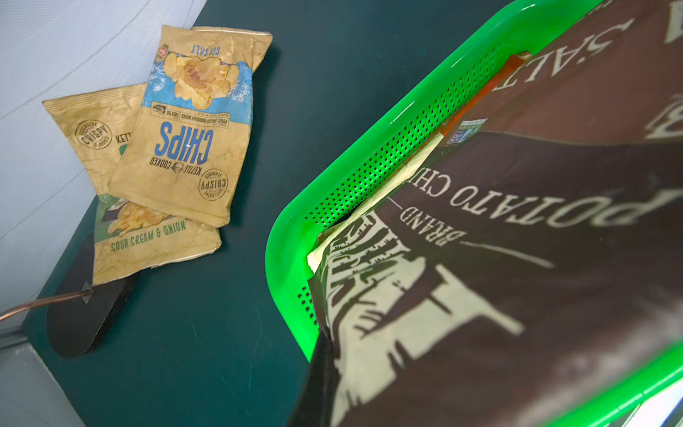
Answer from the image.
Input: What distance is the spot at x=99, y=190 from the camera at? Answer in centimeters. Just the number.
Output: 37.8
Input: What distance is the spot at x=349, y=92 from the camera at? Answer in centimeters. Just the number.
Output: 32.9
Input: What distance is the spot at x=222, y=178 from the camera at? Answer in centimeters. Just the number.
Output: 34.0
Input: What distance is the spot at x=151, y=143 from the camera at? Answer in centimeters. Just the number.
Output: 36.5
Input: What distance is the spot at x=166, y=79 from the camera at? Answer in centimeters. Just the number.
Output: 35.8
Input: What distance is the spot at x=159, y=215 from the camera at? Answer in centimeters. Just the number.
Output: 34.8
